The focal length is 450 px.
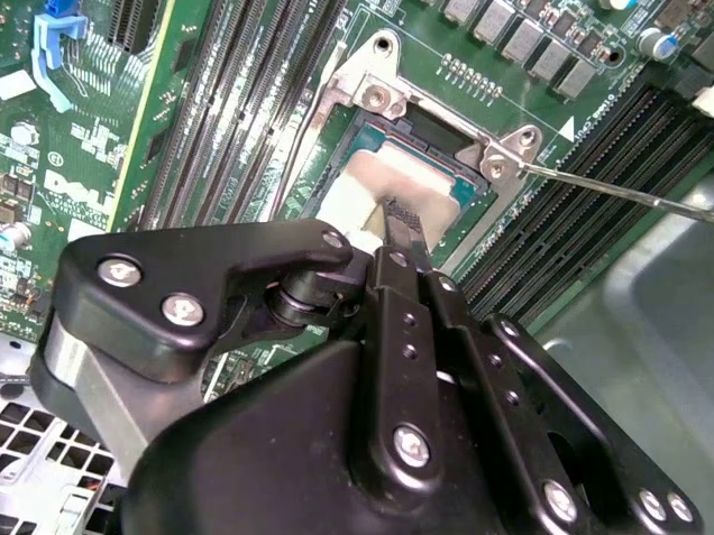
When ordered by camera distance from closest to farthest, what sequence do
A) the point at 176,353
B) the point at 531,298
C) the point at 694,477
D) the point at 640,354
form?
the point at 176,353 < the point at 694,477 < the point at 640,354 < the point at 531,298

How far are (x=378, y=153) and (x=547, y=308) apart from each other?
3.94 inches

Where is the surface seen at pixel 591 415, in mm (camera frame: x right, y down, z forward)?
(52, 33, 98)

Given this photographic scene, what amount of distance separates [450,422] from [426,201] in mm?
86

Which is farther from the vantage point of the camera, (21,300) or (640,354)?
(21,300)

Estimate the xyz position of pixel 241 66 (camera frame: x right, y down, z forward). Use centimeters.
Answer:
(-3.5, -6.1, 13.4)

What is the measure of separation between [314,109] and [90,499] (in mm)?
224

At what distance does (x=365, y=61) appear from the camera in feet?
0.436

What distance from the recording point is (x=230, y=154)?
14.9 cm

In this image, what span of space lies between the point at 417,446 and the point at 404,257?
0.221 feet

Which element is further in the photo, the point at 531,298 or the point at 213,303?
the point at 531,298

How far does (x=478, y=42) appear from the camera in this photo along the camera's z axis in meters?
0.130

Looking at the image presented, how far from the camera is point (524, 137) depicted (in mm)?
146

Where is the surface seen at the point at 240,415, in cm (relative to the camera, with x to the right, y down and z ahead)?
(-1.6, 2.1, 6.2)

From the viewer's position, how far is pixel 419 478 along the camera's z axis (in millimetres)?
61

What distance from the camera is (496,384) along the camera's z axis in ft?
0.288

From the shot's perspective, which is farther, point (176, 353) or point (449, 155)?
point (449, 155)

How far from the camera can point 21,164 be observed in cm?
15.6

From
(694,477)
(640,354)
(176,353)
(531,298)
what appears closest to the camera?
(176,353)

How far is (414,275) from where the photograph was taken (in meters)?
0.121

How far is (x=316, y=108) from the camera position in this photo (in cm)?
14.1

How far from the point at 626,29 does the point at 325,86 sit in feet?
0.294

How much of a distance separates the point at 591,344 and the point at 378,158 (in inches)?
4.29
